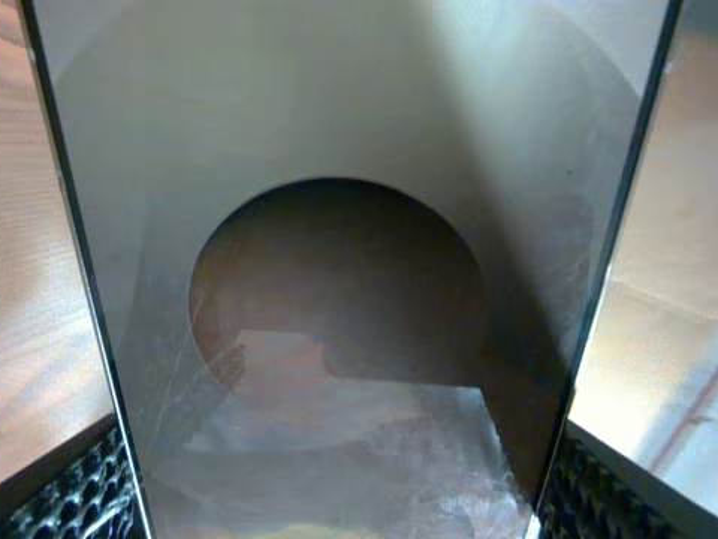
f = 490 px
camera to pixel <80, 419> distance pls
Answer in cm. 41.7 cm
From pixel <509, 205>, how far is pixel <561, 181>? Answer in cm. 0.9 cm
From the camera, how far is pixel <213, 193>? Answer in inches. 3.1 in
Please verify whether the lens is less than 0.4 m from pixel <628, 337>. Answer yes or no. no
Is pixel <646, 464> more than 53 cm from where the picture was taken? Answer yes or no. yes
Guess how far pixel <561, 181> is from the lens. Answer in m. 0.079 m
